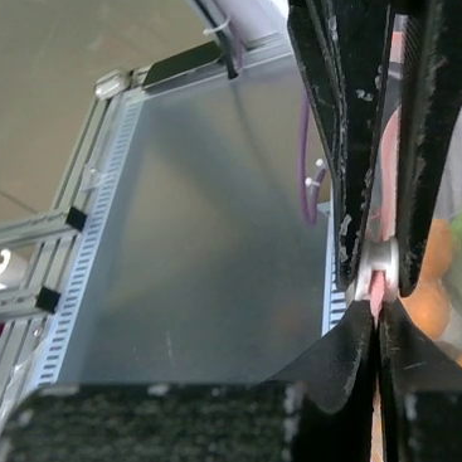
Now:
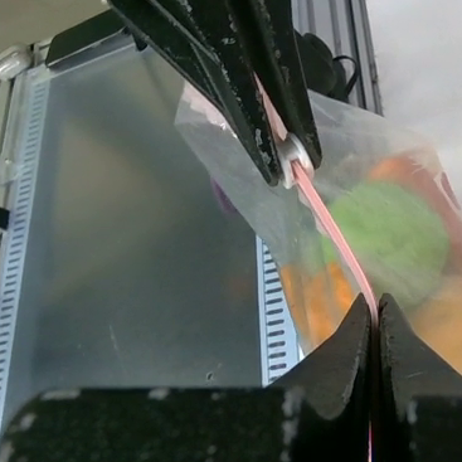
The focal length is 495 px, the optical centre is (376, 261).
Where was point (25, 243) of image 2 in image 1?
[97, 246]
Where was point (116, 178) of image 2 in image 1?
[192, 191]
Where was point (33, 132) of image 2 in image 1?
[120, 146]
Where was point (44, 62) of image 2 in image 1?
[141, 85]
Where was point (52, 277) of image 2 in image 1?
[117, 280]
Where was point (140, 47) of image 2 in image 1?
[231, 76]
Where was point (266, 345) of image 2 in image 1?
hidden
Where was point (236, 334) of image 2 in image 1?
[295, 352]
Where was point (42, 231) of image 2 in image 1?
[114, 235]
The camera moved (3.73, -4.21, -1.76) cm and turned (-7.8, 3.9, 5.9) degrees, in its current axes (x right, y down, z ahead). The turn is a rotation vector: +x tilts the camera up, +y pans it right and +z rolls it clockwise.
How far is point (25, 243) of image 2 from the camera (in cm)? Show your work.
In image 1: (97, 246)
Lens distortion: too large to triangulate
Estimated depth: about 62.9 cm
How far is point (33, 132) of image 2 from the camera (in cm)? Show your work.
In image 1: (120, 146)
Lens distortion: too large to triangulate
Estimated depth: about 69.3 cm
